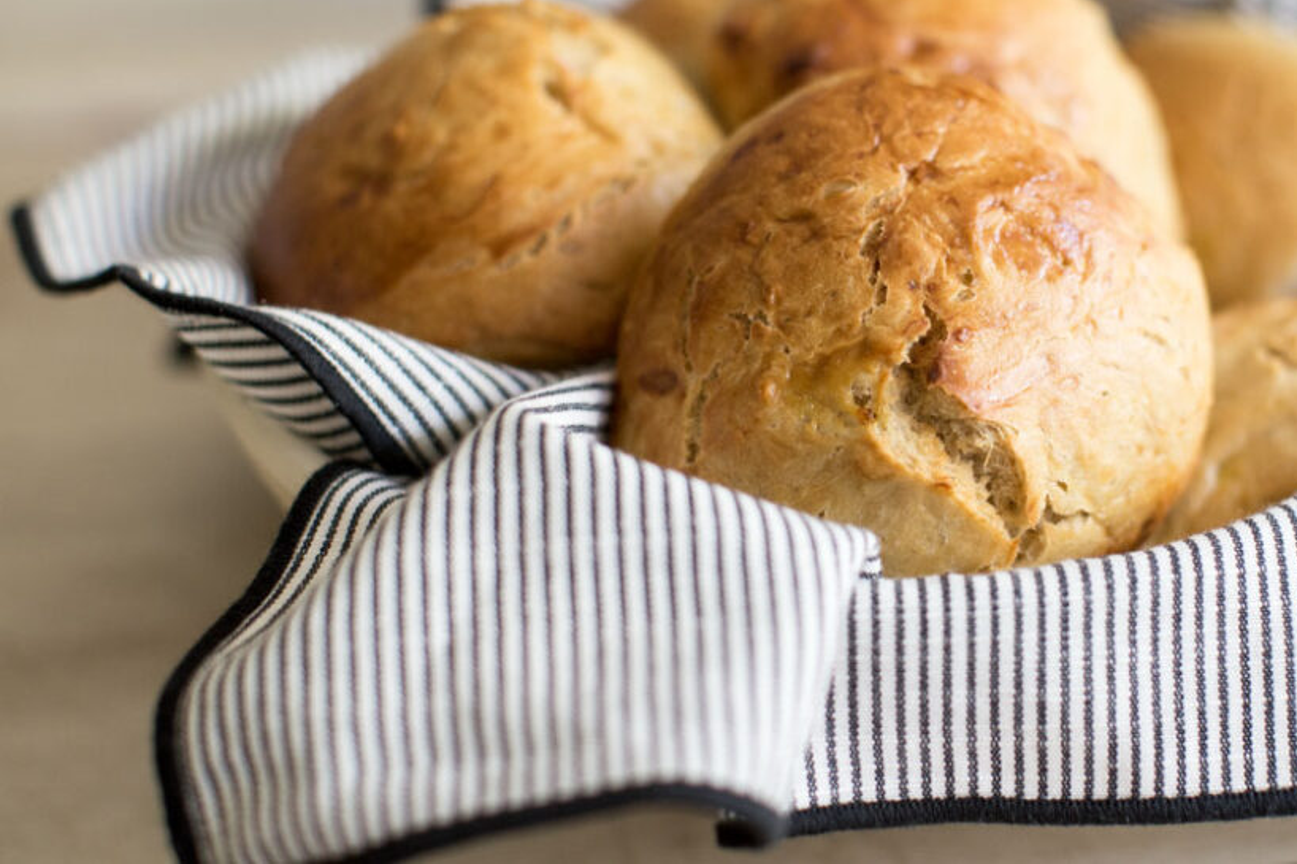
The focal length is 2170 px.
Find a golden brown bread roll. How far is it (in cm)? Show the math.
Position in the image: (922, 327)
Opposite edges: (654, 254), (1204, 409)
Size in pixels = √((1204 − 654)² + (409 − 254)²) = 571 px
Real size ≈ 8.8 cm
Depth = focal length × real size / size in pixels = 2170 × 8.8 / 571 = 33.4 cm
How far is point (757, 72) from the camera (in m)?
0.404
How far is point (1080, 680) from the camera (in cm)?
31.3
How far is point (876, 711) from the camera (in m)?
0.316
